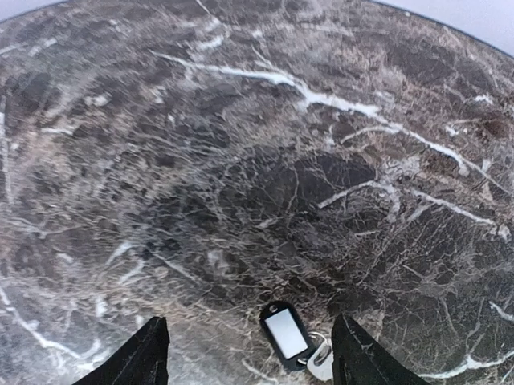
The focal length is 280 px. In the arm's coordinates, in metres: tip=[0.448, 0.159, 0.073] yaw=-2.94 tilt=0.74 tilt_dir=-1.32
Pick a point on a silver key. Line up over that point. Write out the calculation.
Silver key: pixel (320, 369)
Where the gripper would land: (255, 311)
Gap right in the picture ≈ 0.038 m
Gap up in the picture ≈ -0.038 m
Picture right, in the arm's axes = (cos(yaw), sin(yaw)) = (cos(-2.94), sin(-2.94)) = (-0.980, -0.200)
Picture up, in the arm's axes = (-sin(yaw), cos(yaw)) = (0.200, -0.980)
Move = gap right × picture right + gap up × picture up = 0.038 × (-0.980, -0.200) + (-0.038) × (0.200, -0.980) = (-0.045, 0.030) m
New position = tip + move = (0.448, 0.159) + (-0.045, 0.030) = (0.403, 0.189) m
Distance to move = √((-0.045)² + 0.030²) = 0.054 m
Already lined up (within 0.02 m)? 0.054 ≥ 0.02, so no
